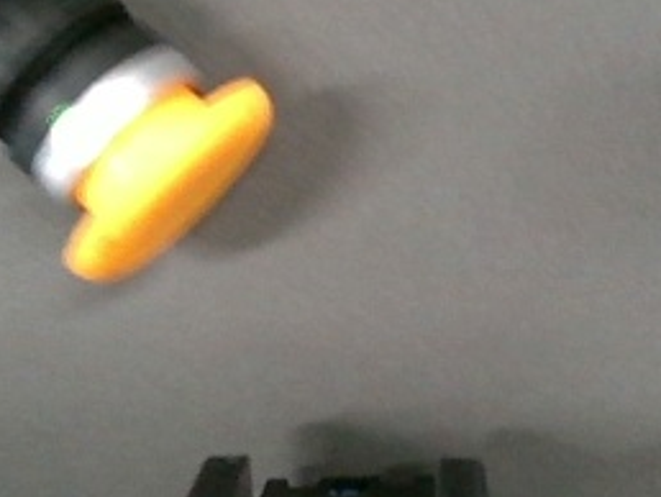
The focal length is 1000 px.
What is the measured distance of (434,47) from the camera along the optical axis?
0.161 metres

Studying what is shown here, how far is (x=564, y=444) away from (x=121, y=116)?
0.306 feet

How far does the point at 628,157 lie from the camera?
16.1 centimetres

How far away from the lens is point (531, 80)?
16.0 centimetres

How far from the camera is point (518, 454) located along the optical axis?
0.174 meters

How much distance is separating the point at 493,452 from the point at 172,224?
69 mm

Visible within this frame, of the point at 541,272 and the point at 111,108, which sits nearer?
the point at 111,108

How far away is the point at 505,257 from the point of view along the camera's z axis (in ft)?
0.548

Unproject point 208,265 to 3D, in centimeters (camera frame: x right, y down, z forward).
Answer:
(-2.1, 0.3, 17.5)

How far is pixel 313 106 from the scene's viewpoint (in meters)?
0.166

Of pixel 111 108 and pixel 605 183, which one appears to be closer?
pixel 111 108

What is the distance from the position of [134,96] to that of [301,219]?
4.1 cm

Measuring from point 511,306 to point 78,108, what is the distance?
78 millimetres

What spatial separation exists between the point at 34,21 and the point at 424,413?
0.091m

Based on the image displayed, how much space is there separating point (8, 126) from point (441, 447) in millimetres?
90

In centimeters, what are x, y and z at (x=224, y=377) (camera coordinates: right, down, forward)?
(-1.9, 2.3, 17.9)

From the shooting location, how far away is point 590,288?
0.166 m

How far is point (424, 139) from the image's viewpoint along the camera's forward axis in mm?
165

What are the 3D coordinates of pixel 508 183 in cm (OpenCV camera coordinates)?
(3.0, -1.1, 16.4)

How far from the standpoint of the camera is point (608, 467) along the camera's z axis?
0.172 metres
